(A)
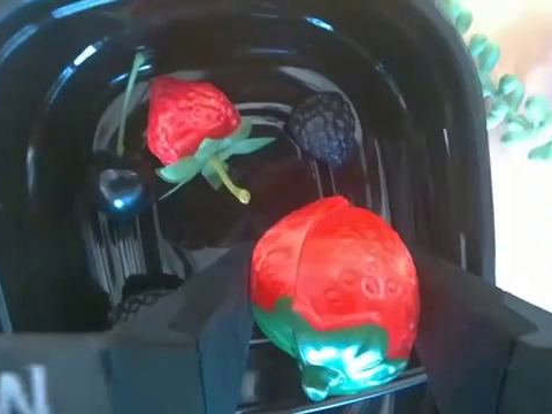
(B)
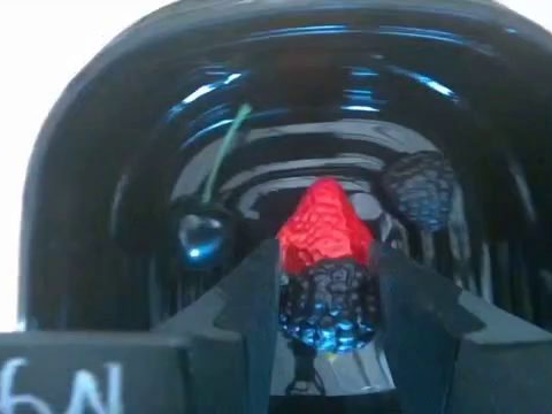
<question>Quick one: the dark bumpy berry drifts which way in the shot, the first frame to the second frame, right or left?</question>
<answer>right</answer>
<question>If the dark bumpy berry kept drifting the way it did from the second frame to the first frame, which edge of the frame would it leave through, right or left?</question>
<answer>left</answer>
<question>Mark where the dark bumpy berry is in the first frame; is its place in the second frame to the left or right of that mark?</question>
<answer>right</answer>
